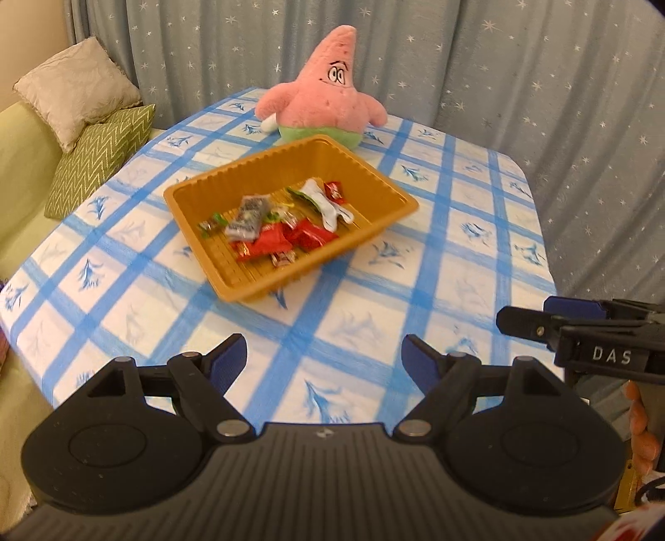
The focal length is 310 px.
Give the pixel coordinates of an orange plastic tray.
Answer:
(266, 286)

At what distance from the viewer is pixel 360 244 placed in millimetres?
417

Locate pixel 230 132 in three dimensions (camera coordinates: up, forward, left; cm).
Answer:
(27.8, 59.9, 20.2)

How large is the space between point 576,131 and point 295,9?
848mm

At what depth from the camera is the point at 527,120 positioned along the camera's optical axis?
62.3cm

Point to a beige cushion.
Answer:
(79,91)

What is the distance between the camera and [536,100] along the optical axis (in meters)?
0.575

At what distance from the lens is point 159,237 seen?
1.296ft

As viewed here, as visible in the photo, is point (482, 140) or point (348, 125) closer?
point (348, 125)

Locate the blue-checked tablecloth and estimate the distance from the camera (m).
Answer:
(437, 232), 0.450 m

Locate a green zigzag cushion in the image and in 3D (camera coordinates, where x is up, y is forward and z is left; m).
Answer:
(99, 158), at (0.337, 0.758, 0.721)

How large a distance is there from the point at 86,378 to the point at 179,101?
1122mm

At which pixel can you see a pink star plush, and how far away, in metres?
(328, 96), 0.463 metres

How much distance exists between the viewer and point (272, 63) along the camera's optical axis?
76.8 centimetres

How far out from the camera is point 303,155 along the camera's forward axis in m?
0.470

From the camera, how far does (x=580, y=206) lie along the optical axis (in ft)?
2.370

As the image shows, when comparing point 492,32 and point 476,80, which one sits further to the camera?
point 476,80

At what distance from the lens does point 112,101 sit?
0.865m

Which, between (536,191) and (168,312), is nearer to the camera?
(168,312)

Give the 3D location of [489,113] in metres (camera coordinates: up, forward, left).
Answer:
(0.406, 0.681, -0.445)

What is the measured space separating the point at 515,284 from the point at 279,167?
0.400m

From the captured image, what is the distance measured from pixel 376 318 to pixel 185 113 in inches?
44.26
